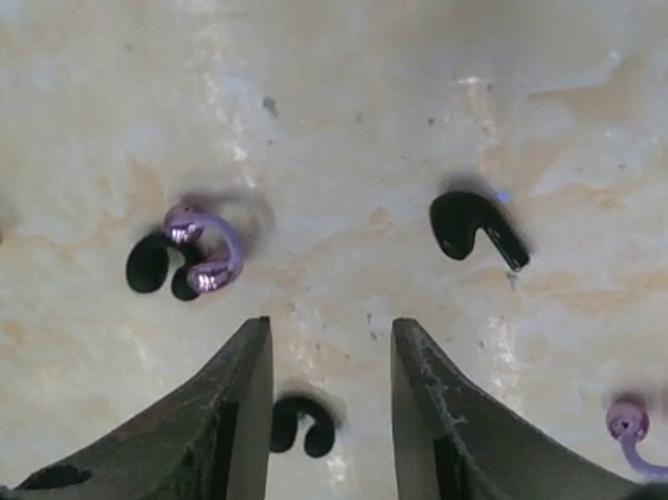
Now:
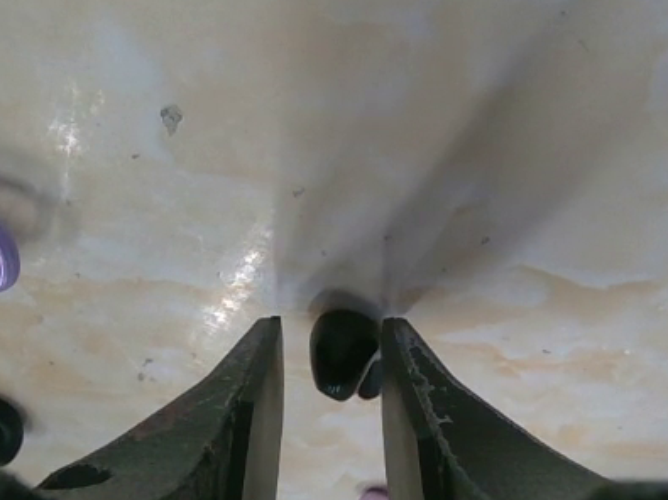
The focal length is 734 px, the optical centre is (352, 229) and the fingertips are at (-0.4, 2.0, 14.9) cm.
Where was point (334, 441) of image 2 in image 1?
[542, 351]
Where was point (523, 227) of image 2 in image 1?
[507, 62]
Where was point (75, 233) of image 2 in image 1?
[273, 219]
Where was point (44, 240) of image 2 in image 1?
[262, 234]
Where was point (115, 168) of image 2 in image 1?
[266, 157]
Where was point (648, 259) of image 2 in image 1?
[614, 31]
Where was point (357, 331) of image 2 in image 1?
[456, 205]
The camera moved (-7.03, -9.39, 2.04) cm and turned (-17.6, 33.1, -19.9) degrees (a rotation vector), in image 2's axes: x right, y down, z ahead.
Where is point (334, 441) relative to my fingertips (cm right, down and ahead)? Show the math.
In image 1: (542, 351)
Lens distortion: small
Corrected for the turn = (542, 351) rotated by (17.6, -33.1, 19.9) degrees = (97, 104)
Disparity in y = 104 - 441 = -337 px
Pixels from centre = 104 - 229 = -125 px
Depth = (focal length * move down - pixels from centre * move ahead) / disparity = (734 * (-9.39) - (-125) * 2.04) / (-337) = (-6892.26 - (-255)) / (-337) = -6637.26 / (-337) = 19.7 cm
Right of the camera = (x - centre x) * depth / focal length = (334 - 352) * 19.7 / 734 = -0.5 cm
Down from the camera = (y - centre y) * depth / focal length = (441 - 229) * 19.7 / 734 = 5.7 cm
Offset = (right, down, depth) - fingertips = (-0.5, 5.7, 19.7) - (-0.4, 2.0, 14.9) = (-0.1, 3.7, 4.8) cm
Between the fingers? no
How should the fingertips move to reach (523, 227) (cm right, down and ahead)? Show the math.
In image 1: (507, 62)
Lens distortion: small
Corrected for the turn = (507, 62) rotated by (17.6, -33.1, 19.9) degrees = (169, -216)
Disparity in y = -216 - 227 = -443 px
Pixels from centre = -216 - 229 = -445 px
Depth = (focal length * move down - pixels from centre * move ahead) / disparity = (734 * (-9.39) - (-445) * 2.04) / (-443) = (-6892.26 - (-907.8)) / (-443) = -5984.46 / (-443) = 13.5 cm
Right of the camera = (x - centre x) * depth / focal length = (523 - 352) * 13.5 / 734 = 3.1 cm
Down from the camera = (y - centre y) * depth / focal length = (227 - 229) * 13.5 / 734 = 0.0 cm
Offset = (right, down, depth) - fingertips = (3.1, 0.0, 13.5) - (-0.4, 2.0, 14.9) = (3.5, -2.0, -1.4) cm
Between the fingers? no
